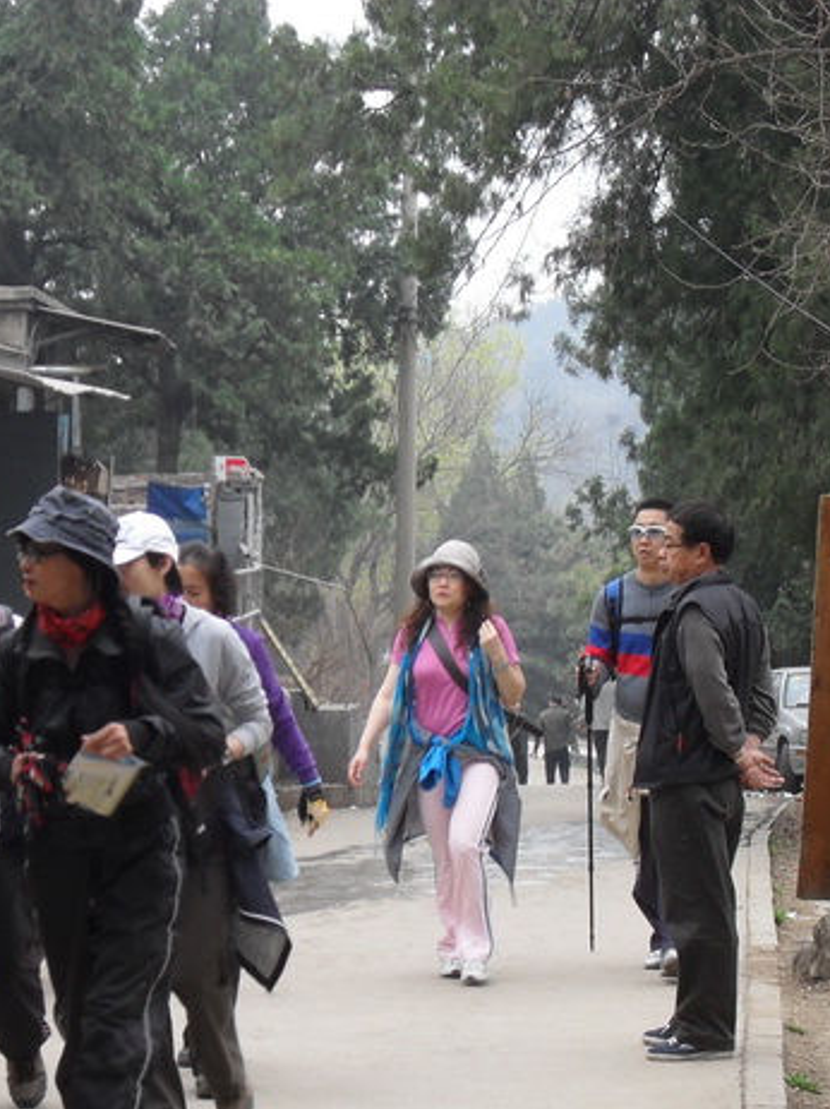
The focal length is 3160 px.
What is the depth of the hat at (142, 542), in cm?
800.0
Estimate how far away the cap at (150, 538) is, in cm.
800.0
